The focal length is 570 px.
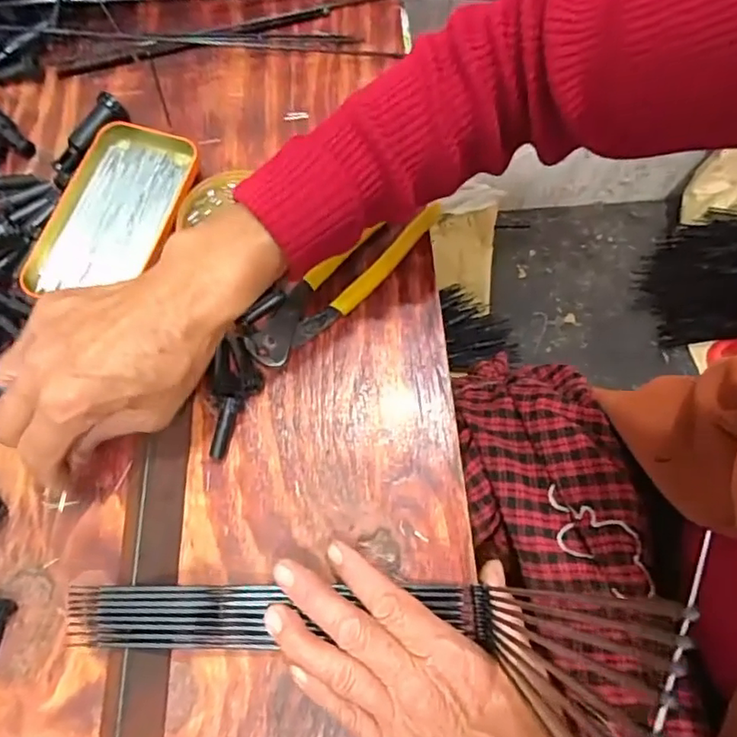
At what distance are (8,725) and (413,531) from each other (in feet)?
0.82

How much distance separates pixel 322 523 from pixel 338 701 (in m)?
0.10

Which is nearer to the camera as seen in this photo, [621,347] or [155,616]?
[155,616]

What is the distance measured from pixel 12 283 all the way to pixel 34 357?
0.455ft

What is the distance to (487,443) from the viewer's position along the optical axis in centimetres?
54.1

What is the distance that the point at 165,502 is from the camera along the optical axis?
326mm

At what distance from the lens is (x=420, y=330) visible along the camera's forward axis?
382 millimetres

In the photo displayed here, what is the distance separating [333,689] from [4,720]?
0.19 meters

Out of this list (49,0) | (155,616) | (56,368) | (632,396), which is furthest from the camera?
(632,396)

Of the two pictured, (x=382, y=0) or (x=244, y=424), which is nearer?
(x=244, y=424)

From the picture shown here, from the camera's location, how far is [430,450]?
35.2 cm

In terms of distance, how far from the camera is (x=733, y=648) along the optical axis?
381 millimetres

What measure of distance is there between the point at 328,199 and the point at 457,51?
0.09m

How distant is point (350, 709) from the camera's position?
281mm

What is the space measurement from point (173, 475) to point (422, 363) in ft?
0.57

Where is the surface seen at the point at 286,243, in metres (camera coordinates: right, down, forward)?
(-0.041, -0.061, 0.284)

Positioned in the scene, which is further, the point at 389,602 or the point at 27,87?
the point at 27,87

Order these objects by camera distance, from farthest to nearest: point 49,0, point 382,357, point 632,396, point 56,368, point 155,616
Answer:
point 632,396
point 49,0
point 382,357
point 155,616
point 56,368

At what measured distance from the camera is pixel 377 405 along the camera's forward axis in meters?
0.36

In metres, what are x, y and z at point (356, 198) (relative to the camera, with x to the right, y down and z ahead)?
(-0.007, -0.084, 0.292)

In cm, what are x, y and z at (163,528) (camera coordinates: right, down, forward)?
(-12.1, 9.5, 32.2)

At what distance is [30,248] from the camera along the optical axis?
0.38 meters

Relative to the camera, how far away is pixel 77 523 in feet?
1.08
